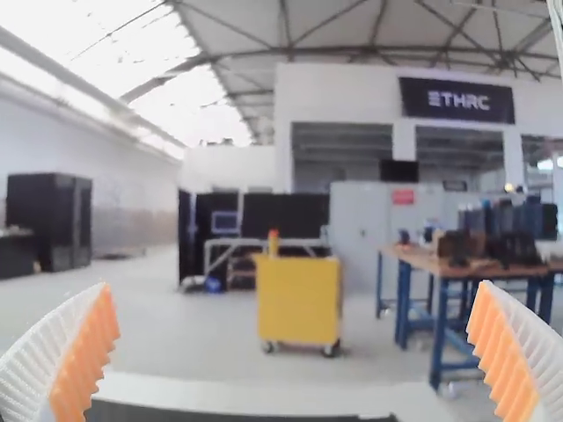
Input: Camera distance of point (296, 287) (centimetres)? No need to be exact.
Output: 407
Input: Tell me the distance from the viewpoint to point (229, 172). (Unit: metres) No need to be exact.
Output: 9.24
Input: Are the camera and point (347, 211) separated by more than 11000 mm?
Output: no
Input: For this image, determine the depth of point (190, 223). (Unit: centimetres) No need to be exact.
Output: 755
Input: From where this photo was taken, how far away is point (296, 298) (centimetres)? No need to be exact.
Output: 408
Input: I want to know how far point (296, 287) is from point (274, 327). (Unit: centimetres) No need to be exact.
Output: 42
